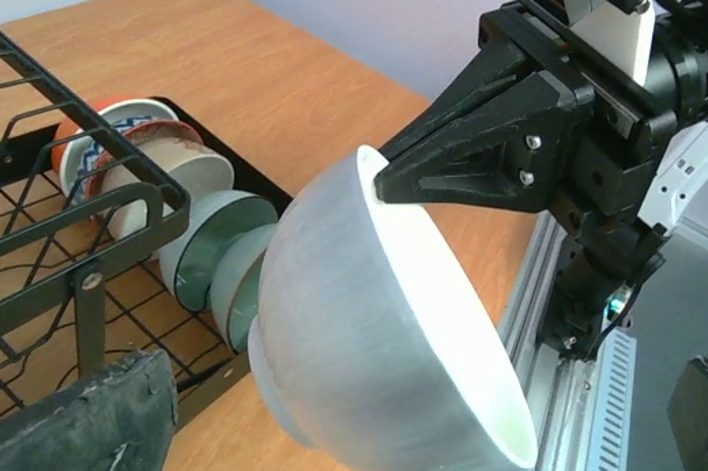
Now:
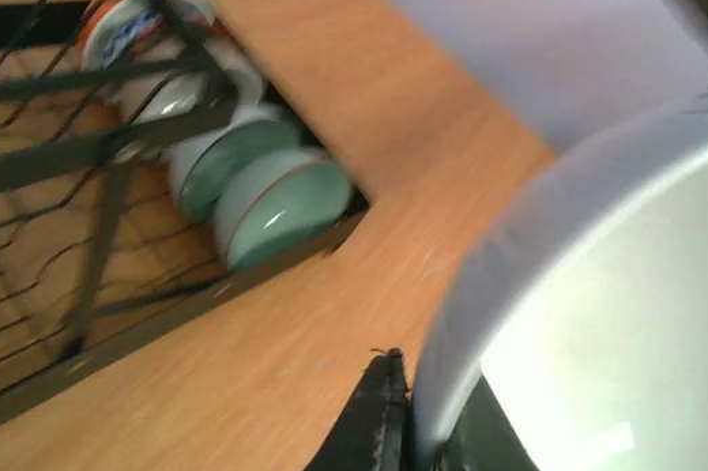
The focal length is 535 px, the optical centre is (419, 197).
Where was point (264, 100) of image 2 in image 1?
[238, 180]
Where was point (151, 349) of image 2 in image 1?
[175, 442]
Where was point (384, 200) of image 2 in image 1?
hidden
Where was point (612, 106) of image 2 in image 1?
hidden
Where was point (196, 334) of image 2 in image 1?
[216, 417]
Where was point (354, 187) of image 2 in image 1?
hidden
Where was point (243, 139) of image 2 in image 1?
[223, 222]
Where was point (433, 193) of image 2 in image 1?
hidden
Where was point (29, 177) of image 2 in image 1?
[7, 325]
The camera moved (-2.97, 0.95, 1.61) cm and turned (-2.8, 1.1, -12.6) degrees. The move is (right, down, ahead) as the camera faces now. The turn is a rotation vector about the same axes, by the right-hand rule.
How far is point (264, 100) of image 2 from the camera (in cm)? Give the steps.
Match in image 1: (238, 180)
Lens distortion: small
With the camera's turn undone = (238, 180) rotated by (2.8, -1.1, 12.6) degrees = (237, 113)
Parallax in x = 237 - 264 = -27 px
Pixels from centre = 237 - 419 = -182 px
Depth = (focal length * move right - pixels from centre * move ahead) / parallax = (535 * (-2.97) - (-182) * 1.61) / (-27) = (-1588.95 - (-293.02)) / (-27) = -1295.93 / (-27) = 48.0 cm
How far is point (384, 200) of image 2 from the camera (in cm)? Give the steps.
Match in image 1: hidden, so can't triangulate
Estimated depth ~ 58.7 cm
